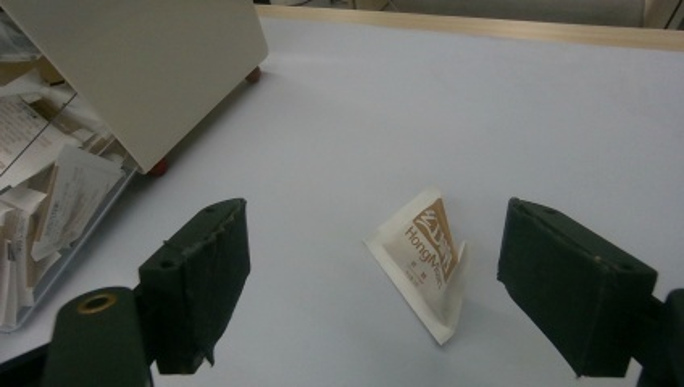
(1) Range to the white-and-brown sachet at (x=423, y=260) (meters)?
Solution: around 0.171 meters
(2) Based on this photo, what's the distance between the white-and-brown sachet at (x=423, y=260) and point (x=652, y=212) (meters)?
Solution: around 0.126 meters
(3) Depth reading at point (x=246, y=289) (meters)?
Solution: around 0.191 meters
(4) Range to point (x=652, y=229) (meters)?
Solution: around 0.176 meters
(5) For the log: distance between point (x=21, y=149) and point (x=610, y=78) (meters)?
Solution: around 0.381 meters
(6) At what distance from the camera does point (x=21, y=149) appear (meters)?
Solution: around 0.193 meters
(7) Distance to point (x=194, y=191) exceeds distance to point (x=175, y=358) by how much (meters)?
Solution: around 0.175 meters
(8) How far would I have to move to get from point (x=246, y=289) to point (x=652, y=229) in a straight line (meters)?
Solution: around 0.213 meters
